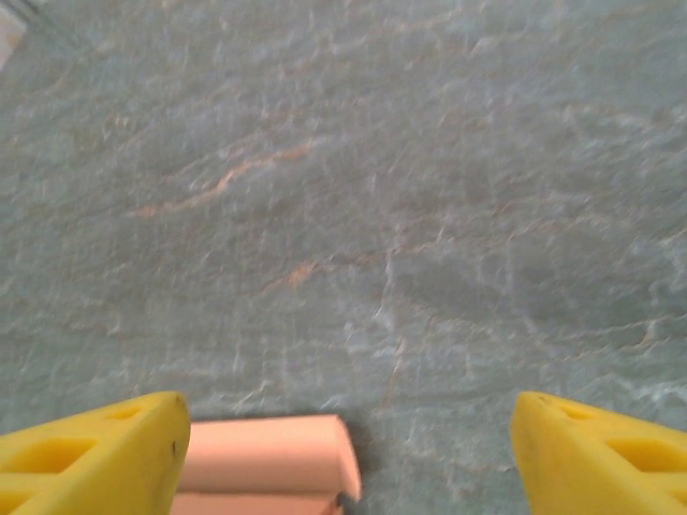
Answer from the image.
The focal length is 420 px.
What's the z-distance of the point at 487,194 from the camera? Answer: 255 millimeters.
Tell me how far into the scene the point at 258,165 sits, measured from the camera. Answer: 331 millimeters.
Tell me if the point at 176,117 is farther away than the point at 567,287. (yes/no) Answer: Yes.
